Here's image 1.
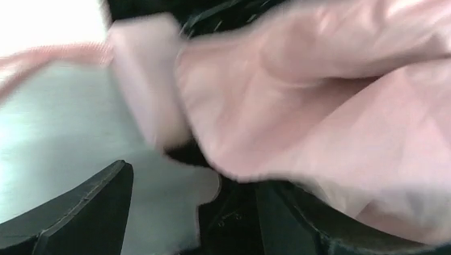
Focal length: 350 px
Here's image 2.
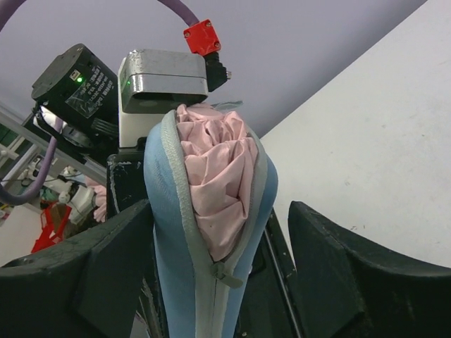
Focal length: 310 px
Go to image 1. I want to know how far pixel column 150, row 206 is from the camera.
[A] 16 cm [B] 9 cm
[A] 16 cm
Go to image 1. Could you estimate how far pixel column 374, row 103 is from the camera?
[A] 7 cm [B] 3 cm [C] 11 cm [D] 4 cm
[C] 11 cm
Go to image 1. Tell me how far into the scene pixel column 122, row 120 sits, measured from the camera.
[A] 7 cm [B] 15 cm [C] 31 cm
[B] 15 cm
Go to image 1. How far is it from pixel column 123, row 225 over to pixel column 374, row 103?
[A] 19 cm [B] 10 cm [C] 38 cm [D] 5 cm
[B] 10 cm
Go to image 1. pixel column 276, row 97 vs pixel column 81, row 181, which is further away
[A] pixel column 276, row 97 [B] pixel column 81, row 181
[B] pixel column 81, row 181
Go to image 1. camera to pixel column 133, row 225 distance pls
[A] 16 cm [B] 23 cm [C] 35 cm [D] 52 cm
[A] 16 cm
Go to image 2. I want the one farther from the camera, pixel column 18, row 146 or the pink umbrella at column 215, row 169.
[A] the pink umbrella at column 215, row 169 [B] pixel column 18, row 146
[B] pixel column 18, row 146
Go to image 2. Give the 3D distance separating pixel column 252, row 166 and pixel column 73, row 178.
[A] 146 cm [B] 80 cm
[A] 146 cm
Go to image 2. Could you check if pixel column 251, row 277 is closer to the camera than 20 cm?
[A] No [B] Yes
[A] No
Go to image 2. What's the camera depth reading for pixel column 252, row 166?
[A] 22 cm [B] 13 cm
[B] 13 cm
